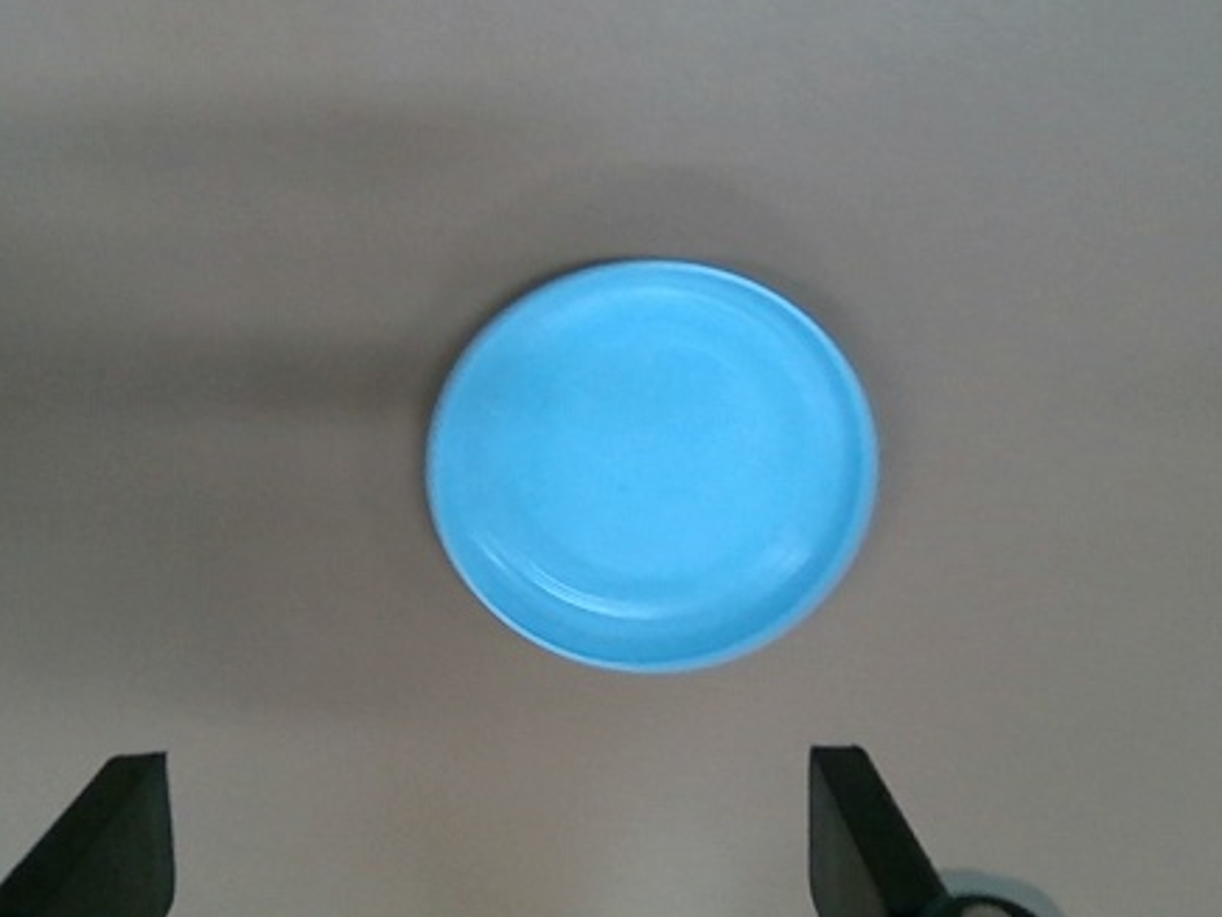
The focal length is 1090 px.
What's the minimum gripper opening that fits around the blue plate @ (651, 469)?
The blue plate @ (651, 469): about 199 millimeters.
